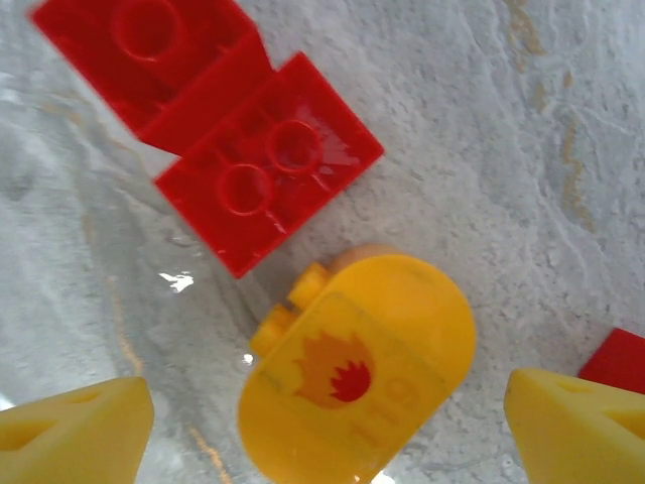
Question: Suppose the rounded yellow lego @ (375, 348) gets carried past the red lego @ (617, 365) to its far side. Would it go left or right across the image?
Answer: right

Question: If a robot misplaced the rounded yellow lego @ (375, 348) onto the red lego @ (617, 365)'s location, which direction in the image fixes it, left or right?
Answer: left

